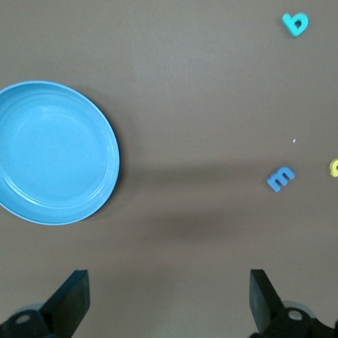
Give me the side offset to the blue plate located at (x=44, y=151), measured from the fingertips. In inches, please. left by 7.6 inches
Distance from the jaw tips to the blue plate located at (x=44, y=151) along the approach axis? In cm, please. about 22.6 centimetres
